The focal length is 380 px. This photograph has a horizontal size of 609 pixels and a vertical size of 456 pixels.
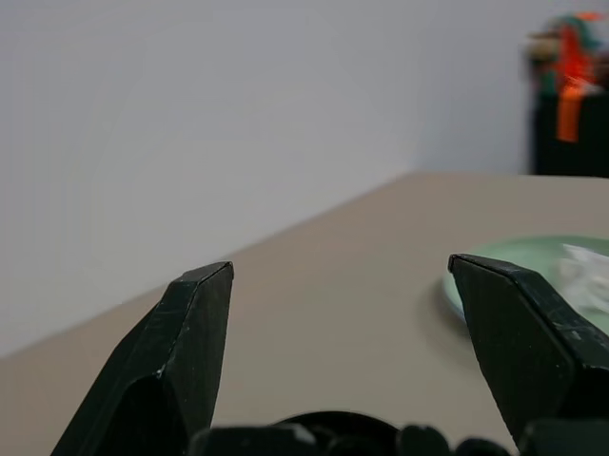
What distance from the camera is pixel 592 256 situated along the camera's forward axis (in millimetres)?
384

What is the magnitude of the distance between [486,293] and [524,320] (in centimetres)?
1.5

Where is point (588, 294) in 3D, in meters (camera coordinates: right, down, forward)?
(0.257, 0.058, 0.338)

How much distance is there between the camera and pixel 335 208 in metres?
0.761

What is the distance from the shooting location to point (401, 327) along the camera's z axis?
36.4 centimetres

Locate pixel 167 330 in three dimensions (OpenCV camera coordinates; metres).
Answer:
(-0.024, 0.018, 0.066)

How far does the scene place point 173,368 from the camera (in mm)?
61

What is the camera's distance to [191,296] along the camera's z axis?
0.074m

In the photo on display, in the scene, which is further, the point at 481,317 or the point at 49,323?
the point at 49,323

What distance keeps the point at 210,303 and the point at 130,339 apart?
0.79 inches

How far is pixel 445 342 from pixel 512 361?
27.9cm

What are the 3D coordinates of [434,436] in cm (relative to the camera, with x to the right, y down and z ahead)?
(1.8, 2.9, 5.2)

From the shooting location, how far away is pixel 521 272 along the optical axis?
3.08 inches

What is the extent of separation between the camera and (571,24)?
1.139 m

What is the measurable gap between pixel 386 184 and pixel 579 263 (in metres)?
0.504

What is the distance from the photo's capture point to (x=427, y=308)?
1.260 feet

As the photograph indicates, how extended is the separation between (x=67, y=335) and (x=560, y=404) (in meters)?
0.536

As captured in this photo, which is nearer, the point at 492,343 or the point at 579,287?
the point at 492,343

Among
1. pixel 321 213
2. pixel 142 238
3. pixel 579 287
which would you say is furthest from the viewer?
pixel 321 213

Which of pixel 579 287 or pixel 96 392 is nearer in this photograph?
pixel 96 392

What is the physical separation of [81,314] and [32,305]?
0.060 metres

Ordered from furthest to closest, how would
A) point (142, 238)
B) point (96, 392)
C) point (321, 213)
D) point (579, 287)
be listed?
point (321, 213), point (142, 238), point (579, 287), point (96, 392)

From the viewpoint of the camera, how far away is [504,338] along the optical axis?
79 mm
